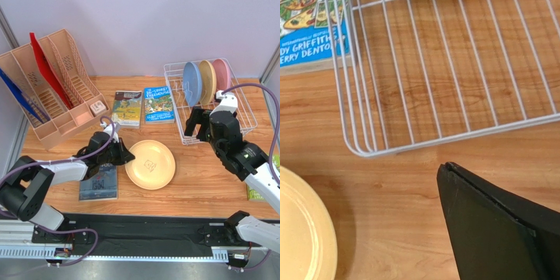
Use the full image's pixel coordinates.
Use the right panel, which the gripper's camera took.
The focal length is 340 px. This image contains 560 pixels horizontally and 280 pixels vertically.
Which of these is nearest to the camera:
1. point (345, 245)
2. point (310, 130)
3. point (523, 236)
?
point (523, 236)

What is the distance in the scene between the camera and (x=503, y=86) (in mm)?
420

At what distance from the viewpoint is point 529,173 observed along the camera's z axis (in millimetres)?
397

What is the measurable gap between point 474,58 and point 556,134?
12.5 centimetres

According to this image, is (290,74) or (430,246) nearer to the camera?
(430,246)

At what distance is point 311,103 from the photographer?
1.377ft

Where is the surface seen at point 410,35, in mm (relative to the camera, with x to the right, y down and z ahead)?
(-14, -134, 439)

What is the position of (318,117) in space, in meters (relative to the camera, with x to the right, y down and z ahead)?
(-0.128, -0.028, 0.415)

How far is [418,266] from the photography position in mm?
375

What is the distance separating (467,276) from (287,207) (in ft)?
1.016

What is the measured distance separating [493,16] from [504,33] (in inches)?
1.05

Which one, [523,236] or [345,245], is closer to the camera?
[523,236]

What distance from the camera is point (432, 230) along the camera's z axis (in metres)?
0.383

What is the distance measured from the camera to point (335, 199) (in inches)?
15.40

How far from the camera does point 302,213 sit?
1.235 feet

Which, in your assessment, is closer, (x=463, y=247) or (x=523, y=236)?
(x=523, y=236)

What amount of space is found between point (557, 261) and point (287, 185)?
35.4 cm

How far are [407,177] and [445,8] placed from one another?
222 millimetres

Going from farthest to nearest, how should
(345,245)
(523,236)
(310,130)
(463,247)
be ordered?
(310,130)
(345,245)
(463,247)
(523,236)

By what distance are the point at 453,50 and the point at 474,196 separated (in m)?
0.344

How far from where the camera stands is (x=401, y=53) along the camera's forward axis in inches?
17.03

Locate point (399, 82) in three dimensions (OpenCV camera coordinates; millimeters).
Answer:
(-27, -71, 423)

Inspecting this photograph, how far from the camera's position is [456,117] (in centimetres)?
41.2
